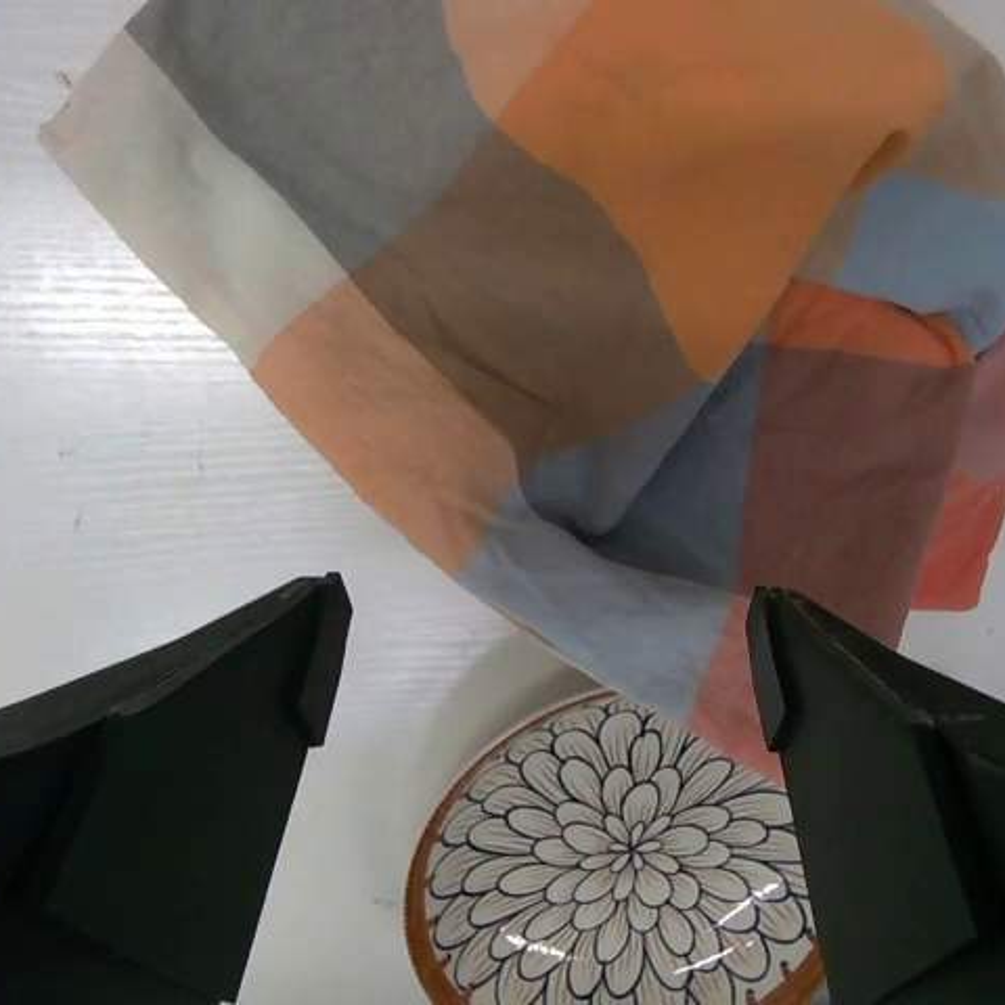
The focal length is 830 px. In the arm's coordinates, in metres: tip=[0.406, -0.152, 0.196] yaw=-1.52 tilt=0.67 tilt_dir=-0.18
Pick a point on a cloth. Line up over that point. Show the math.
Cloth: pixel (541, 375)
Spot straight below the gripper: (488, 463)
Offset right in the image: about 0.021 m
Offset up in the image: about 0.029 m
Image right, in the arm's axes = (cos(yaw), sin(yaw)) = (cos(-1.52), sin(-1.52)) = (0.051, -0.999)
Image up, in the arm's axes = (-sin(yaw), cos(yaw)) = (0.999, 0.051)
Move = offset right * image right + offset up * image up = 0.021 * (0.051, -0.999) + 0.029 * (0.999, 0.051) = (0.030, -0.019) m
New position = tip + move = (0.406, -0.152) + (0.030, -0.019) = (0.436, -0.171) m
Length of the move = sqrt(0.030^2 + (-0.019)^2) = 0.036 m
Lined up to begin with (within 0.02 m)? 0.036 >= 0.02, so no
